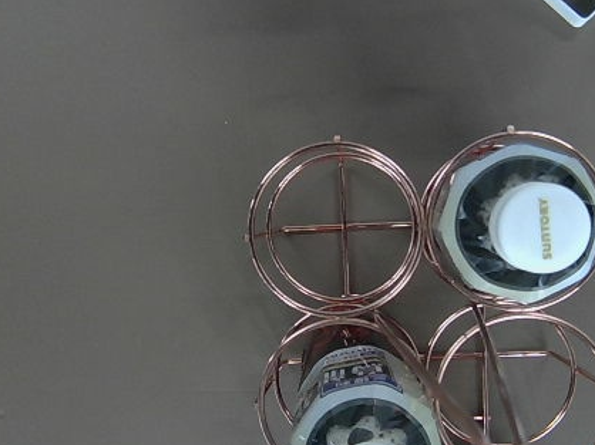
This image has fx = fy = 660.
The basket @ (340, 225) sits 445 mm from the camera.
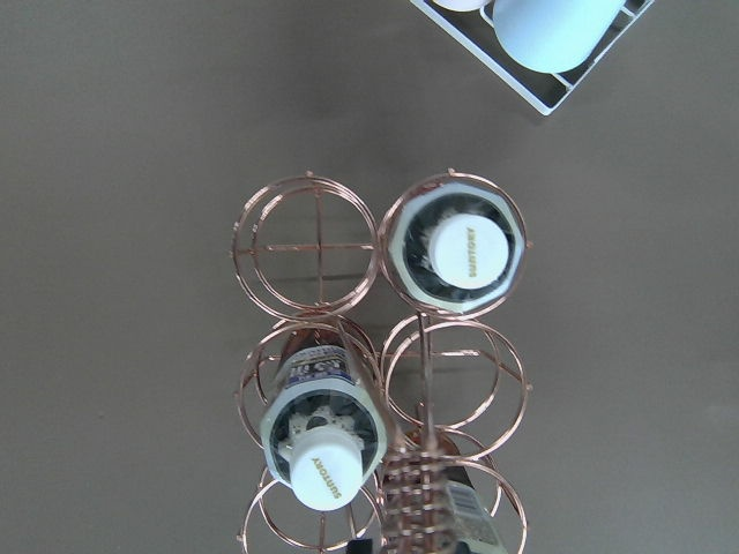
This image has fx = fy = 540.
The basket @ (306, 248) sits 442 mm from the camera.
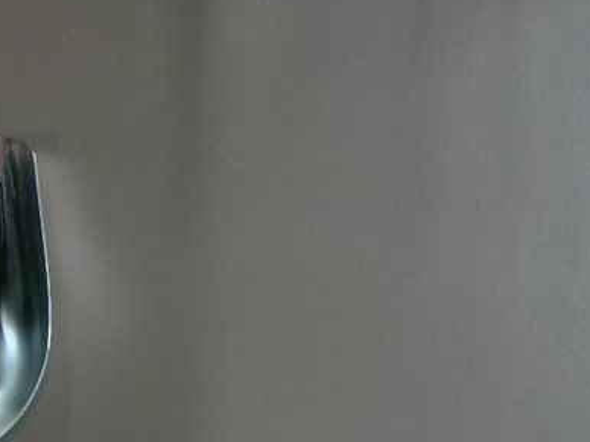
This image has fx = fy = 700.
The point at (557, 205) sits 331 mm from the camera.
